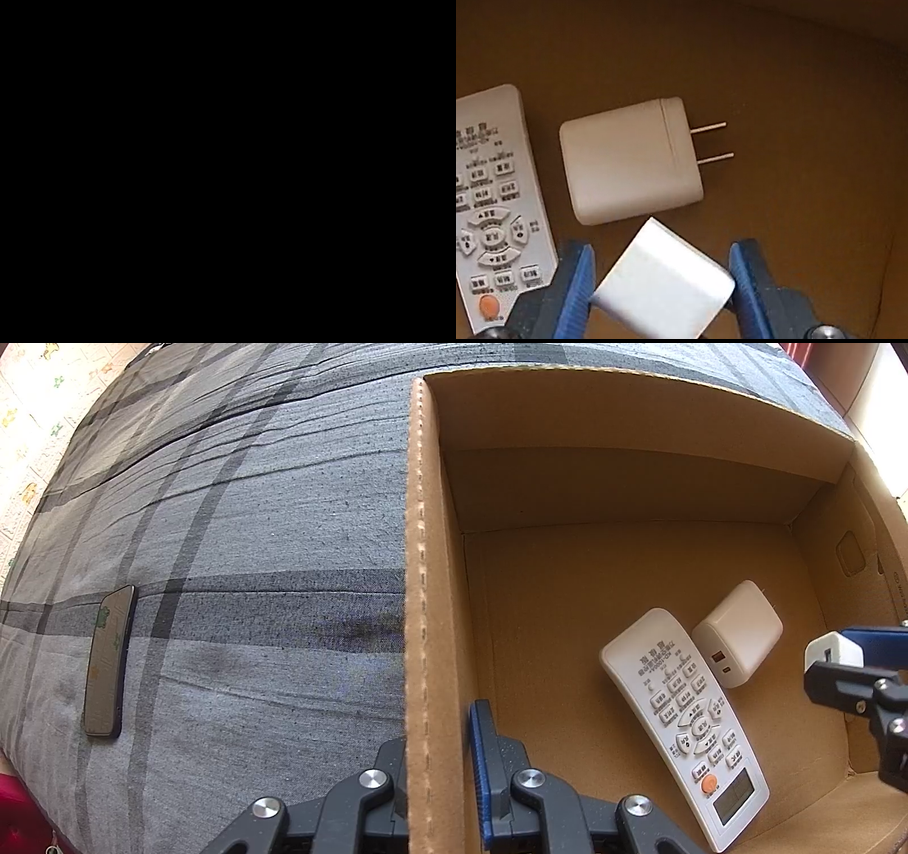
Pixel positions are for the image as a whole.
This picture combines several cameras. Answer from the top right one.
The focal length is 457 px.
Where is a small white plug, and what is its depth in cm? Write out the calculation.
Pixel: (664, 298)
Endpoints: (618, 258), (709, 324)
Span in the image = √((709 − 618)² + (324 − 258)²) = 112 px
True span ≈ 2.8 cm
Depth = focal length × true span ÷ span in the image = 457 × 2.8 ÷ 112 = 11.4 cm
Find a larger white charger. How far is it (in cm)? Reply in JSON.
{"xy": [628, 158], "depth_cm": 17.3}
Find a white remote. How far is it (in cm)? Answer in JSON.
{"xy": [494, 200], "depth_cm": 17.7}
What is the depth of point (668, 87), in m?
0.204
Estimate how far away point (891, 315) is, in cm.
16.9
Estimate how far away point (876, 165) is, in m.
0.194
